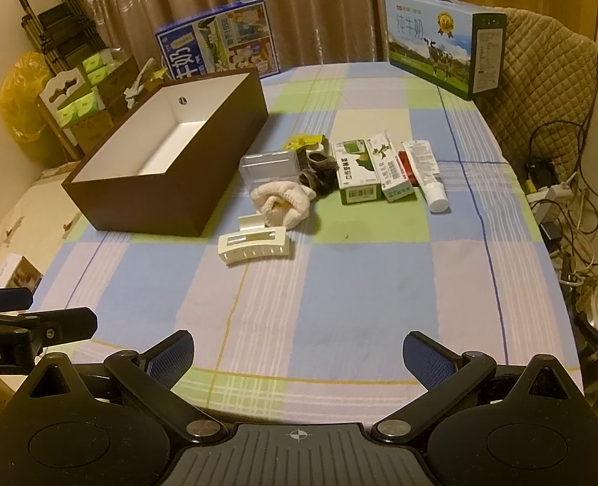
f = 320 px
Please tell me the depth of point column 443, row 309 as seen from the camera. Give it in inches.
12.6
Give me the depth of point column 69, row 148. Give it in inches.
51.5
i need the depth for point column 216, row 162
Give it in inches.
18.5
distance from camera to point column 419, row 116? Give it in inches.
22.5
Which one is farther, camera-wise: point column 54, row 292 or point column 404, row 368?
point column 54, row 292
Can you measure point column 404, row 368 to point column 419, row 116? Give it in inches.
19.1
